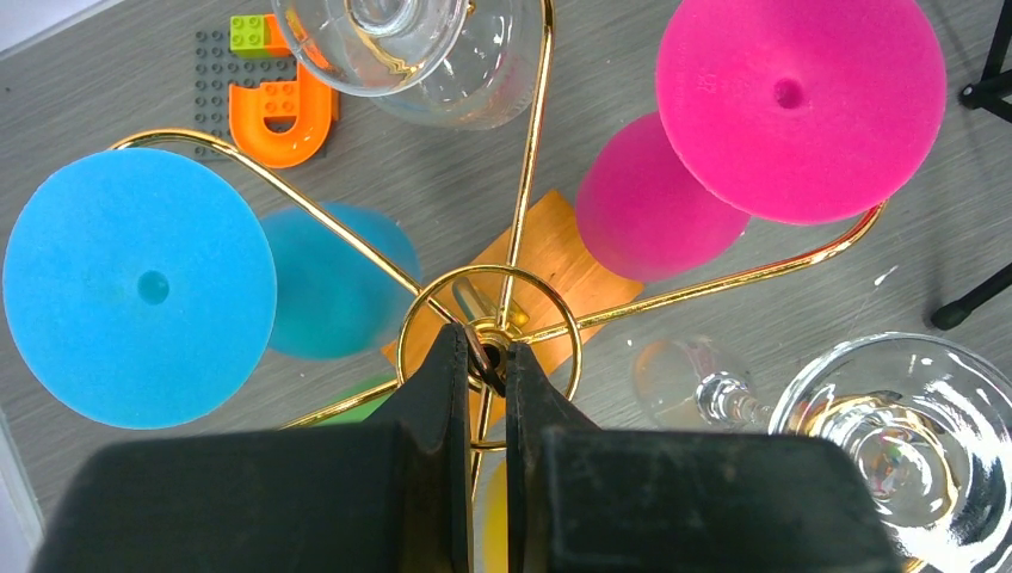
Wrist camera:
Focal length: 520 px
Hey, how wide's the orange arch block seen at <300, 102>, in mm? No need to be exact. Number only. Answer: 101
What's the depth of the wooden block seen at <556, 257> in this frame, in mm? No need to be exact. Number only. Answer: 456
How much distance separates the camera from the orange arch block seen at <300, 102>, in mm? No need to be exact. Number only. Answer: 468
